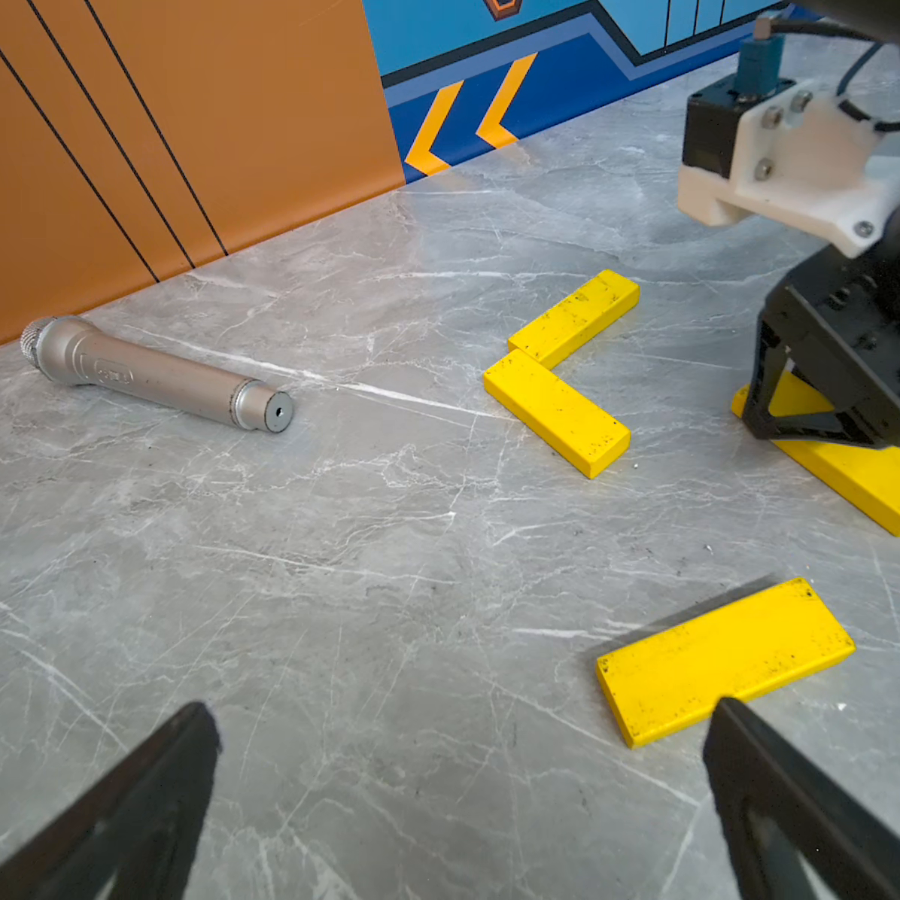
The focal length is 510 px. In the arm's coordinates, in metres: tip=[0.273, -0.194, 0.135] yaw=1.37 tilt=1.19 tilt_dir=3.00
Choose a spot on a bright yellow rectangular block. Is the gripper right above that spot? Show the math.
Bright yellow rectangular block: pixel (607, 296)
Where the gripper would land: (512, 816)
Error right in the picture ≈ 0.079 m
Error up in the picture ≈ 0.257 m
Picture right, in the arm's axes = (cos(yaw), sin(yaw)) = (cos(1.37), sin(1.37)) = (0.199, 0.980)
Picture up, in the arm's axes = (-sin(yaw), cos(yaw)) = (-0.980, 0.199)
Move = error right × picture right + error up × picture up = 0.079 × (0.199, 0.980) + 0.257 × (-0.980, 0.199) = (-0.236, 0.129) m
Goal = tip + move = (0.273, -0.194) + (-0.236, 0.129) = (0.037, -0.065) m
Length of the move = √((-0.236)² + 0.129²) = 0.269 m
Lined up (within 0.02 m)? 0.269 ≥ 0.02, so no
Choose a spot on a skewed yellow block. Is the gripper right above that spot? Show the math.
Skewed yellow block: pixel (893, 484)
Where the gripper would land: (512, 816)
Error right in the picture ≈ 0.178 m
Error up in the picture ≈ 0.110 m
Picture right, in the arm's axes = (cos(yaw), sin(yaw)) = (cos(1.37), sin(1.37)) = (0.199, 0.980)
Picture up, in the arm's axes = (-sin(yaw), cos(yaw)) = (-0.980, 0.199)
Move = error right × picture right + error up × picture up = 0.178 × (0.199, 0.980) + 0.110 × (-0.980, 0.199) = (-0.072, 0.196) m
Goal = tip + move = (0.273, -0.194) + (-0.072, 0.196) = (0.201, 0.002) m
Length of the move = √((-0.072)² + 0.196²) = 0.209 m
Lined up (within 0.02 m)? 0.209 ≥ 0.02, so no
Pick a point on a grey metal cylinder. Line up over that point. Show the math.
Grey metal cylinder: pixel (70, 349)
Where the gripper would land: (512, 816)
Error right in the picture ≈ -0.299 m
Error up in the picture ≈ 0.260 m
Picture right, in the arm's axes = (cos(yaw), sin(yaw)) = (cos(1.37), sin(1.37)) = (0.199, 0.980)
Picture up, in the arm's axes = (-sin(yaw), cos(yaw)) = (-0.980, 0.199)
Move = error right × picture right + error up × picture up = -0.299 × (0.199, 0.980) + 0.260 × (-0.980, 0.199) = (-0.314, -0.241) m
Goal = tip + move = (0.273, -0.194) + (-0.314, -0.241) = (-0.041, -0.435) m
Length of the move = √((-0.314)² + (-0.241)²) = 0.396 m
Lined up before moving (within 0.02 m)? 0.396 ≥ 0.02, so no
